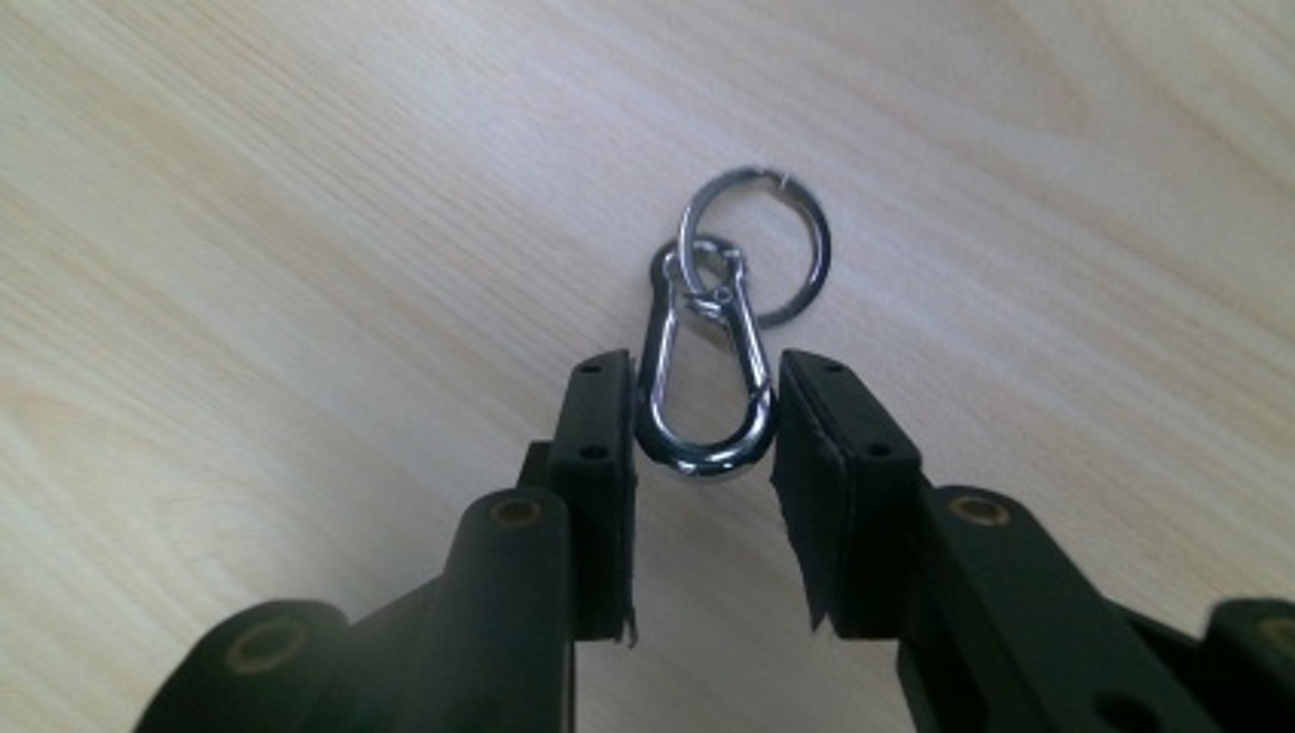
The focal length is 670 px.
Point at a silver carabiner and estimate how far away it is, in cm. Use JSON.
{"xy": [704, 462], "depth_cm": 9.9}
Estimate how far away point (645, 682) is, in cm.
13.4
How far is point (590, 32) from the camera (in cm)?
12.9
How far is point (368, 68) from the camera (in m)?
0.131
